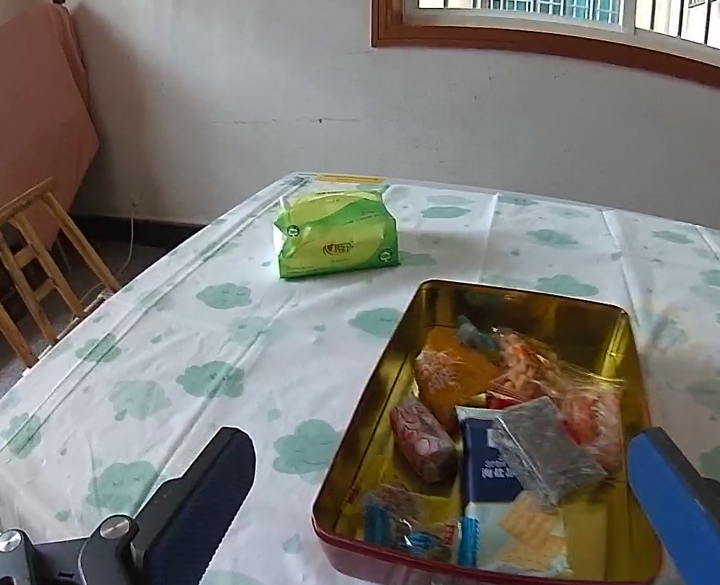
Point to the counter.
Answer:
(155, 390)

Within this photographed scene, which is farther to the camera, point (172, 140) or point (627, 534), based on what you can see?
point (172, 140)

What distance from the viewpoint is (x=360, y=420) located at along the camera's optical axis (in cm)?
26.1

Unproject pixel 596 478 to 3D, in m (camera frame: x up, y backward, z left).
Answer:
(-0.101, -0.198, -0.123)

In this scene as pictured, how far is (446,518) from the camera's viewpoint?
0.715ft

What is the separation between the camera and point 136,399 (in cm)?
34.5

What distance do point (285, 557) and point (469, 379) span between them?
17.2cm

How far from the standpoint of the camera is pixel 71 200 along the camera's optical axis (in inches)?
70.66

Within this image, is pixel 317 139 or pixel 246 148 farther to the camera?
pixel 246 148

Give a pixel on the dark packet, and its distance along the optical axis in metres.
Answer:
[545,449], 0.212 metres

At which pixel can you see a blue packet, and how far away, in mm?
[481,462], 238 mm

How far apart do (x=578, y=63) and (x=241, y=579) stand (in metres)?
1.330

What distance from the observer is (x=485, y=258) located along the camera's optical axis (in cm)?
49.6

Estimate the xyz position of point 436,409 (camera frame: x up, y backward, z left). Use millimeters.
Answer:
(-78, -288, -50)

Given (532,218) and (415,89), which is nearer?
(532,218)

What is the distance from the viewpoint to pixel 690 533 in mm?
61

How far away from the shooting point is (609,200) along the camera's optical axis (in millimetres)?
1169

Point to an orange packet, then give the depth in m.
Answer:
(451, 368), 0.300 m

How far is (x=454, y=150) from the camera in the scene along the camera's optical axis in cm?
130.6

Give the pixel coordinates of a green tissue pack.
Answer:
(337, 239)

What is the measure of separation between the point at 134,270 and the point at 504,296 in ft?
6.465

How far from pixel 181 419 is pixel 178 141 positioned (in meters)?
1.709

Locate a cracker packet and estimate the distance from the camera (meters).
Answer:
(528,531), 0.203 meters
